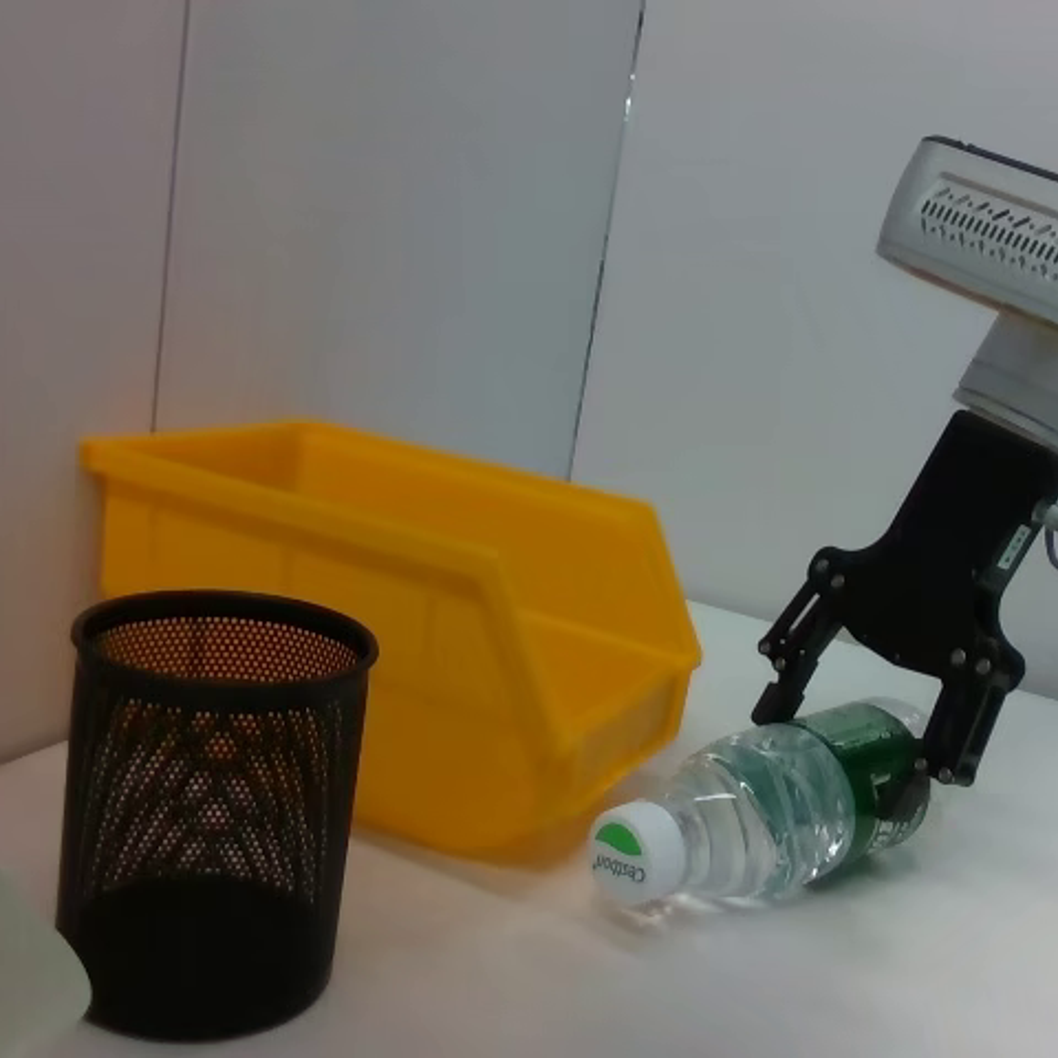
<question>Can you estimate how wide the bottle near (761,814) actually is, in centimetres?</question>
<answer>6.2 cm, roughly.</answer>
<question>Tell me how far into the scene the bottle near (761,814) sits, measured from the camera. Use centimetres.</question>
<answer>Close to 46.3 cm.</answer>
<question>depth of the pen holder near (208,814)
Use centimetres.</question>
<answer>Close to 35.7 cm.</answer>
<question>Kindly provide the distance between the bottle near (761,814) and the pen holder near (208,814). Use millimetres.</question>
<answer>roughly 191 mm</answer>
